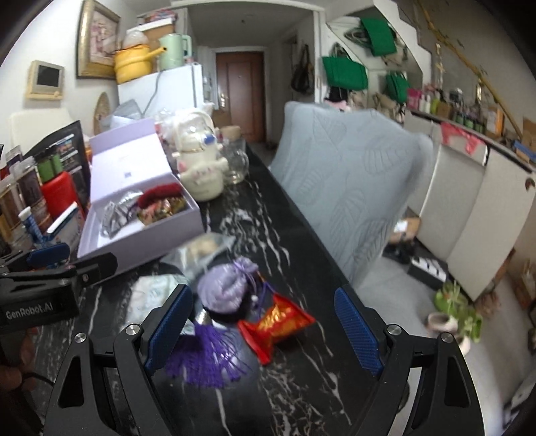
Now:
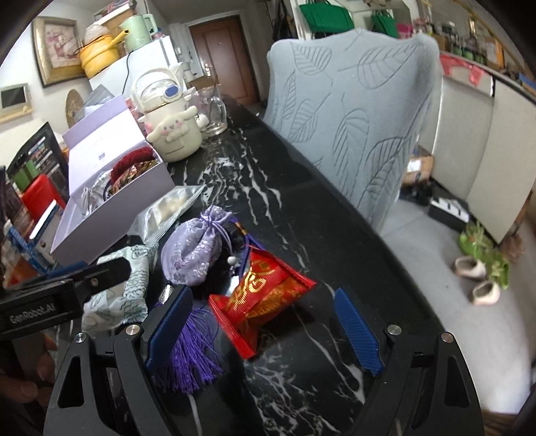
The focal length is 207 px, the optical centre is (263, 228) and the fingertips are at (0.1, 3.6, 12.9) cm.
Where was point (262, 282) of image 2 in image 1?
[283, 315]
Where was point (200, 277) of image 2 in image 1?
[234, 308]
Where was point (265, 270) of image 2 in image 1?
[284, 307]
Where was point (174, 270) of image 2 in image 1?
[214, 300]
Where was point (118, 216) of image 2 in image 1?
[151, 243]
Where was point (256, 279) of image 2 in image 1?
[279, 312]
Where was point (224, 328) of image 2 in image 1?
[249, 343]
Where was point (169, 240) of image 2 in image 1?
[208, 277]
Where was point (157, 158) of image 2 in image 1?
[189, 199]
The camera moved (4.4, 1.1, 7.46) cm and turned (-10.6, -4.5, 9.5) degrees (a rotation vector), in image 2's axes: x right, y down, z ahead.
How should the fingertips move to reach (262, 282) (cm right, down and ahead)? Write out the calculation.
In image 1: (283, 315)
Lens distortion: too large to triangulate
Depth ~ 11.5 cm
Right of the camera = (x - centre x) * depth / focal length = (262 - 263) * 11.5 / 207 = -0.1 cm
Down from the camera = (y - centre y) * depth / focal length = (282 - 228) * 11.5 / 207 = 3.0 cm
Offset = (right, down, depth) - fingertips = (-0.1, 3.0, 11.5) - (0.1, 3.6, 12.9) = (-0.2, -0.6, -1.4) cm
Between the fingers? yes
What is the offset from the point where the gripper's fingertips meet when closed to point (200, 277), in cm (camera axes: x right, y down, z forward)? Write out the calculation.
In image 1: (234, 308)
Lens distortion: small
Corrected for the turn = (234, 308) rotated by (10.6, 4.5, -9.5) degrees = (261, 268)
Disparity in x = 261 - 200 = 61 px
Pixels from centre = 261 - 263 = -2 px
Depth = (focal length * move right - pixels from centre * move ahead) / disparity = (207 * 4.4 - (-2) * 7.46) / 61 = (910.8 - (-14.92)) / 61 = 925.72 / 61 = 15.2 cm
Right of the camera ~ -4.9 cm
Down from the camera ~ 3.8 cm
Offset = (right, down, depth) - fingertips = (-4.9, 3.8, 15.2) - (0.1, 3.6, 12.9) = (-5.0, 0.2, 2.3) cm
Between the fingers? no
